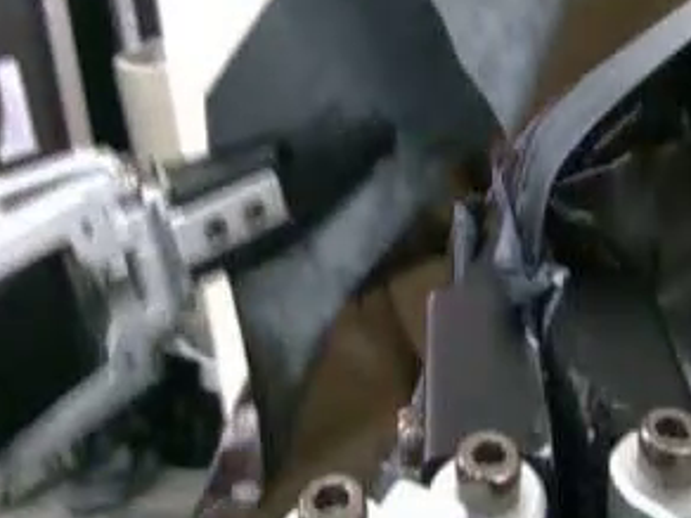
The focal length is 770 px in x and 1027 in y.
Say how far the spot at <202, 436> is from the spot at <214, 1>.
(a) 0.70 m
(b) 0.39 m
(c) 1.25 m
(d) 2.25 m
(a) 0.70 m
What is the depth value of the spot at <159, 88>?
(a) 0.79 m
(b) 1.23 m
(b) 1.23 m
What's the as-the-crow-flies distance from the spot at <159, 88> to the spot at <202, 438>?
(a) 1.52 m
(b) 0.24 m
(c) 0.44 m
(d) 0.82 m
(c) 0.44 m
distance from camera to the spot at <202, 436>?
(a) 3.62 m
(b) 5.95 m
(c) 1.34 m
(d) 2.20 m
(c) 1.34 m
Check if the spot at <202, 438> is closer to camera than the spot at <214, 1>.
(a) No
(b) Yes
(a) No
